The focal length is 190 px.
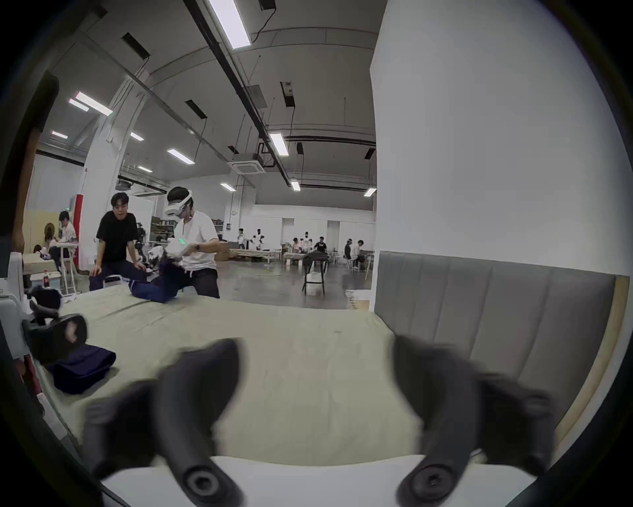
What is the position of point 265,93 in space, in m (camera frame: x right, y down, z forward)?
(-1.535, -4.847, 4.171)

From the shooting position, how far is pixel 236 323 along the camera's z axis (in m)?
0.795

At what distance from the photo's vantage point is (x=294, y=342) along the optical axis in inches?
27.08

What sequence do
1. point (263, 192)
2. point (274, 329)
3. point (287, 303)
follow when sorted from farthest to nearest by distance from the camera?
point (263, 192) → point (287, 303) → point (274, 329)

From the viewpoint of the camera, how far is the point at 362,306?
2.657m

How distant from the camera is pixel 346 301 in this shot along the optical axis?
3.081m

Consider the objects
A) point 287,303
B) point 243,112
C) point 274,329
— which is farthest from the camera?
point 243,112

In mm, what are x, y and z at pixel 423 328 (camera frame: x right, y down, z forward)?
(371, 256, 550)

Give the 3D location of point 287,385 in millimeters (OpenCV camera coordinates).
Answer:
(-80, 362, 435)

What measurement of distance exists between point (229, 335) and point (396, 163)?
141.2 centimetres

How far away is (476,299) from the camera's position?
0.339 metres

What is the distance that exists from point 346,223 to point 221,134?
689.1 centimetres

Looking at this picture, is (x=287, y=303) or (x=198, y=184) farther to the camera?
(x=198, y=184)

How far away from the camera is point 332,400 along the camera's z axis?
1.258 feet

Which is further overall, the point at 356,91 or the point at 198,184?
the point at 198,184

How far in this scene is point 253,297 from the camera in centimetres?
296.2

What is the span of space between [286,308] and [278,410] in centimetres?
77.2

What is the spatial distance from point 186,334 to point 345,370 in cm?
62.3

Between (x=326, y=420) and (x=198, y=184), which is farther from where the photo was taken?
(x=198, y=184)

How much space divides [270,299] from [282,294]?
1.233 feet

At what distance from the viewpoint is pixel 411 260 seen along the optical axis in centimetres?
70.4

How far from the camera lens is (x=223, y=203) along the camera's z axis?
898.9 centimetres

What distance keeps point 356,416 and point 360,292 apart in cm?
338.6
